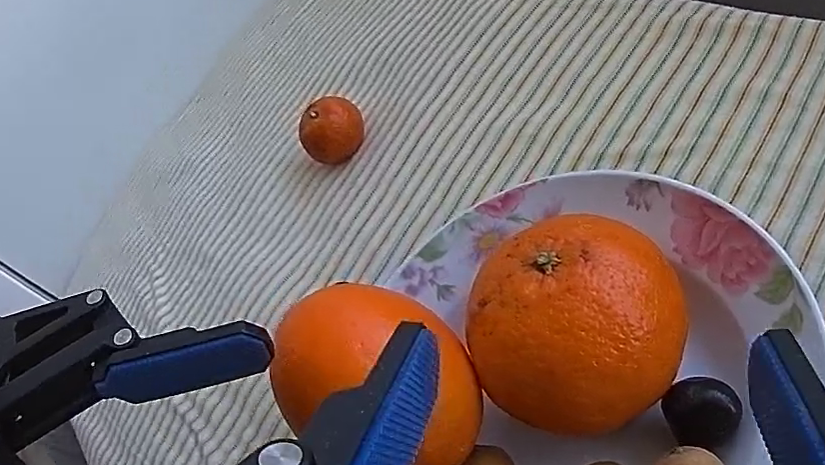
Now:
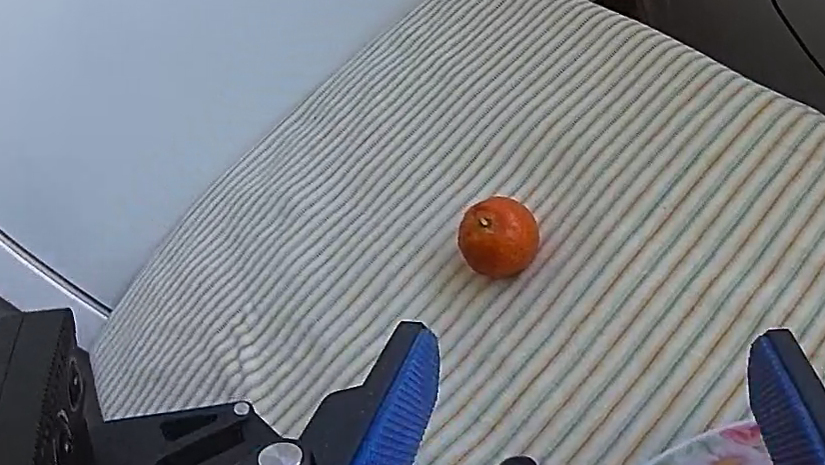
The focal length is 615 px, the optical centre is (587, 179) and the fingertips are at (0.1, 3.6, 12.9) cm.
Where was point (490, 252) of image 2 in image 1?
[320, 138]
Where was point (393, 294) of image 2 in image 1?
[260, 201]
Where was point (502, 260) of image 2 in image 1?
[331, 142]
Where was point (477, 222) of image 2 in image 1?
[308, 116]
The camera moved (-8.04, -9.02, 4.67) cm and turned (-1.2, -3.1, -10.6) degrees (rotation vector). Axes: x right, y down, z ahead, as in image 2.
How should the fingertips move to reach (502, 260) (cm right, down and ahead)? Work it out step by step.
Same point in image 1: (331, 142)
Lens distortion: small
With the camera's turn undone = (331, 142) rotated by (1.2, 3.1, 10.6) degrees = (381, 87)
Parallax in y = 87 - 260 = -173 px
Pixels from centre = 87 - 179 = -92 px
Depth = (focal length · move down - pixels from centre · move ahead) / parallax = (615 · (-9.02) - (-92) · 4.67) / (-173) = (-5547.3 - (-429.64)) / (-173) = -5117.66 / (-173) = 29.6 cm
Right of the camera = (x - centre x) · depth / focal length = (502 - 587) · 29.6 / 615 = -4.1 cm
Down from the camera = (y - centre y) · depth / focal length = (260 - 179) · 29.6 / 615 = 3.9 cm
Offset = (right, down, depth) - fingertips = (-4.1, 3.9, 29.6) - (0.1, 3.6, 12.9) = (-4.2, 0.3, 16.7) cm
Between the fingers? no
